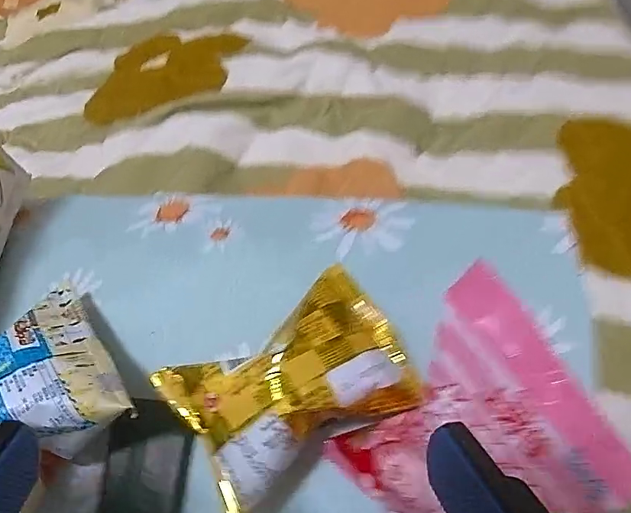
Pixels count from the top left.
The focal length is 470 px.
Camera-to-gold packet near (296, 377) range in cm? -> about 19.0 cm
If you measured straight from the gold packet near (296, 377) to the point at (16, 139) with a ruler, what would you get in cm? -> about 75.8 cm
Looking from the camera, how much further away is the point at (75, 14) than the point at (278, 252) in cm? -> about 51.6 cm
